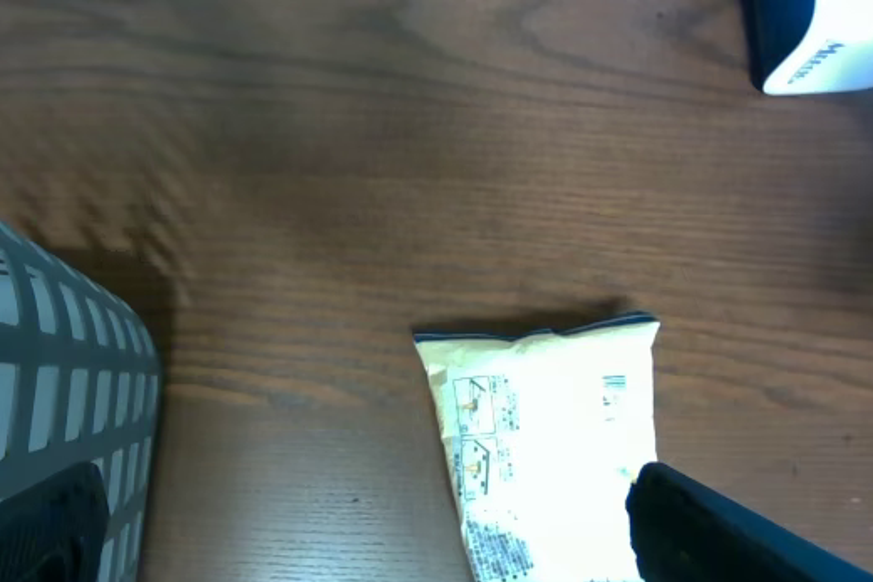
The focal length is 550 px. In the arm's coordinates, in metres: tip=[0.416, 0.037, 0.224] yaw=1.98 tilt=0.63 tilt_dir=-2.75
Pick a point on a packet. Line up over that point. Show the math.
Packet: at (543, 394)
Going straight down, the gripper lands at: (353, 425)
Offset right in the image ≈ 0.100 m
Offset up in the image ≈ 0.019 m
Image right, in the arm's axes = (cos(yaw), sin(yaw)) = (cos(1.98), sin(1.98)) = (-0.398, 0.917)
Image up, in the arm's axes = (-sin(yaw), cos(yaw)) = (-0.917, -0.398)
Move = offset right × image right + offset up × image up = 0.100 × (-0.398, 0.917) + 0.019 × (-0.917, -0.398) = (-0.057, 0.084) m
New position = tip + move = (0.416, 0.037) + (-0.057, 0.084) = (0.359, 0.121) m
Length of the move = √((-0.057)² + 0.084²) = 0.102 m
Lined up before the move (within 0.02 m)? 0.102 ≥ 0.02, so no
